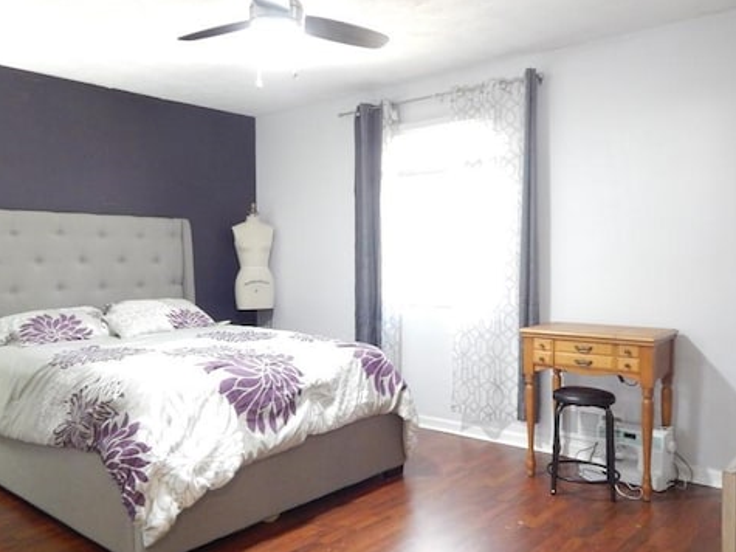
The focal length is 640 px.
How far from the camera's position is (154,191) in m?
4.68

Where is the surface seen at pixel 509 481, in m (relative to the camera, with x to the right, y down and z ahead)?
(0.74, 1.09, 3.41)

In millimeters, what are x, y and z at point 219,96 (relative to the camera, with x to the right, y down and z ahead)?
(-1116, -1340, 4715)

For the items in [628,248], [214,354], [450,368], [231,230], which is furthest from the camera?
[231,230]

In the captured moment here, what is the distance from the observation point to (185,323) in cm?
407

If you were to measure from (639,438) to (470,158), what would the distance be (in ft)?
6.26

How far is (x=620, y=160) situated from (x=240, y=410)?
2.50 meters

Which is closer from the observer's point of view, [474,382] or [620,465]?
[620,465]

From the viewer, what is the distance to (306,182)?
5100 millimetres

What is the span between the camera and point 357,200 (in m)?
4.63

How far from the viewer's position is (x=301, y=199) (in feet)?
16.9

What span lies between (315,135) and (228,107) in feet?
2.46

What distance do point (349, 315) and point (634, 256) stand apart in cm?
211

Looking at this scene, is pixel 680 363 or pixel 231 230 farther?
pixel 231 230

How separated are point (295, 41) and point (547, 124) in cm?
160

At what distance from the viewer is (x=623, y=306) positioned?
12.0 feet

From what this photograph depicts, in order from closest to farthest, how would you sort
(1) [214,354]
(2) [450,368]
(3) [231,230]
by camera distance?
(1) [214,354]
(2) [450,368]
(3) [231,230]

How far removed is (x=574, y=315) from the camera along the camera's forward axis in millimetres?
3827

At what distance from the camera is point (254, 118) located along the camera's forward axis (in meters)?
5.45

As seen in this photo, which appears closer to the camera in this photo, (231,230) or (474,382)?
(474,382)

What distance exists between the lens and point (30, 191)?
3.97 metres

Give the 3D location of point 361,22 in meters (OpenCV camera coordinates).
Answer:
(-0.04, -1.31, 3.30)

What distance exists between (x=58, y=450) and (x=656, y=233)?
316 centimetres
